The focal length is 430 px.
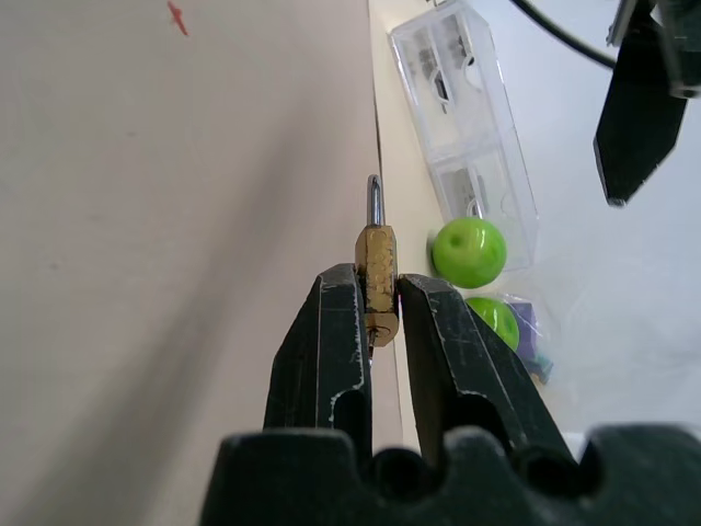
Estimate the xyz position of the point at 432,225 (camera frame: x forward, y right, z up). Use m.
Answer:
(0.492, 0.098, 0.042)

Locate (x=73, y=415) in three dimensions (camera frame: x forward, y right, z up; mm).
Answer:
(134, -85, -48)

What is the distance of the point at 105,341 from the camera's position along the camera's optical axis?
148 millimetres

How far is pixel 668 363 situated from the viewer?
565 mm

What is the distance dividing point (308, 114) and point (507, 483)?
29.3 cm

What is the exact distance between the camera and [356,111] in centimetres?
39.4

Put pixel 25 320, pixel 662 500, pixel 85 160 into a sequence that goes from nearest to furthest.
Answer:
1. pixel 662 500
2. pixel 25 320
3. pixel 85 160

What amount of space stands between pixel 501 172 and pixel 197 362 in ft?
1.38

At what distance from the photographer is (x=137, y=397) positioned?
6.05 inches

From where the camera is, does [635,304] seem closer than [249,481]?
No

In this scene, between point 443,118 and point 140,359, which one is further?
point 443,118

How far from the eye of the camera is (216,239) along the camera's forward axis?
20.4 cm

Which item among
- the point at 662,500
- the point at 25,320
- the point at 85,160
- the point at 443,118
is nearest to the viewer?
the point at 662,500

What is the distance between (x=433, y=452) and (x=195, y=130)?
0.19 metres

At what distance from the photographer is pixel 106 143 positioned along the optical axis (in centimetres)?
16.5

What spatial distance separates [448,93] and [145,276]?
1.420 feet

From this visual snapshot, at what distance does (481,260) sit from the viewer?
0.43m

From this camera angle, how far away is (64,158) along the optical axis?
5.88 inches

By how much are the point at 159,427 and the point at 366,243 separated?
0.358 ft

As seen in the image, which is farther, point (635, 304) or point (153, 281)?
point (635, 304)

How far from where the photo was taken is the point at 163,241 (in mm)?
178

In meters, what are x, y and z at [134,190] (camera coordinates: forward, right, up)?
(0.171, -0.084, 0.029)

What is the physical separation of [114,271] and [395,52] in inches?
17.75
